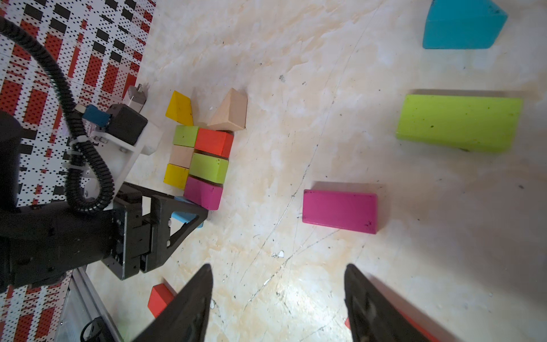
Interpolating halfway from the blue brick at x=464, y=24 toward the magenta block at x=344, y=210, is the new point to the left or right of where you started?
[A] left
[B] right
[A]

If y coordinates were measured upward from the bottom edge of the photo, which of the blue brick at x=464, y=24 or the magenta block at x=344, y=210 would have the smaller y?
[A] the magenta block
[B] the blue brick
[A]

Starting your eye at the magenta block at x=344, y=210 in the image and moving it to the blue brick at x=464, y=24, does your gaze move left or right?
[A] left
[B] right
[B]

